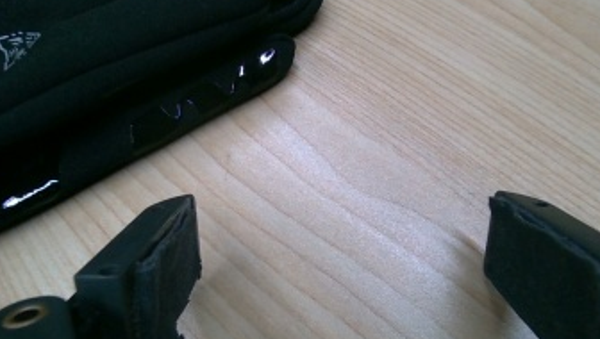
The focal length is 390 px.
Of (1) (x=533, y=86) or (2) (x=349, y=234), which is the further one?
(1) (x=533, y=86)

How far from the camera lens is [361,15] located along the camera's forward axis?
15.6cm

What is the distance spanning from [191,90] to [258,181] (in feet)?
0.123

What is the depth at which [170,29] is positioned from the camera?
0.119m

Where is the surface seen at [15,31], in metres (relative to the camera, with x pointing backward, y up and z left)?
(-0.120, 0.042, 0.086)

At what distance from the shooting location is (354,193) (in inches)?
4.59

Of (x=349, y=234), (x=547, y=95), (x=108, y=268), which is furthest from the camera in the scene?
(x=547, y=95)

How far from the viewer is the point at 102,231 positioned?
11.4 cm

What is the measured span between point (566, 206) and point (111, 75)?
0.453ft

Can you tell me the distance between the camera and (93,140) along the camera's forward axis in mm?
120

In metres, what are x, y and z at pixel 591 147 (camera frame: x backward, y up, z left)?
(-0.120, 0.007, -0.092)

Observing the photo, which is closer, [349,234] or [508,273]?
[508,273]

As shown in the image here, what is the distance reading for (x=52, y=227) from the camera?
11.5 centimetres

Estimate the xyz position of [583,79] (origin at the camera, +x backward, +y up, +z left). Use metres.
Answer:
(-0.133, 0.031, -0.098)

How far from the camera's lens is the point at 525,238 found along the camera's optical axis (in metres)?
0.073

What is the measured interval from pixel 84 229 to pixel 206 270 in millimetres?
40

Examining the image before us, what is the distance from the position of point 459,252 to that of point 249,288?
0.193 ft

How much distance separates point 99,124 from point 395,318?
0.104m

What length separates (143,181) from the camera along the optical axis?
12.2cm

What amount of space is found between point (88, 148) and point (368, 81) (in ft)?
0.308

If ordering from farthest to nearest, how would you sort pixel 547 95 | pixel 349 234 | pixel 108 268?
1. pixel 547 95
2. pixel 349 234
3. pixel 108 268

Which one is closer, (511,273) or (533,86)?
(511,273)

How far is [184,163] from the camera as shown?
0.125 m
